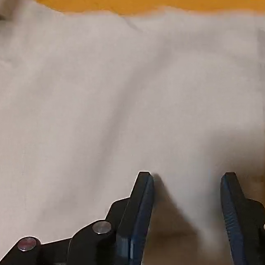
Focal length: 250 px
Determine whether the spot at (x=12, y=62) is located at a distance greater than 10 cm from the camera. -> Yes.
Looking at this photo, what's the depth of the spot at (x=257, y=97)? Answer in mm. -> Roughly 119 mm.
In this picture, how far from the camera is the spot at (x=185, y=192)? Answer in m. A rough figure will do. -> It's about 0.12 m away.
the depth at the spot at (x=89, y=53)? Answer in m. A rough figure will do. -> Roughly 0.18 m from the viewpoint.
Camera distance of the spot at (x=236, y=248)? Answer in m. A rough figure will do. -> The spot at (x=236, y=248) sits about 0.07 m away.
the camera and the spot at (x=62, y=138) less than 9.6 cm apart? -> No.
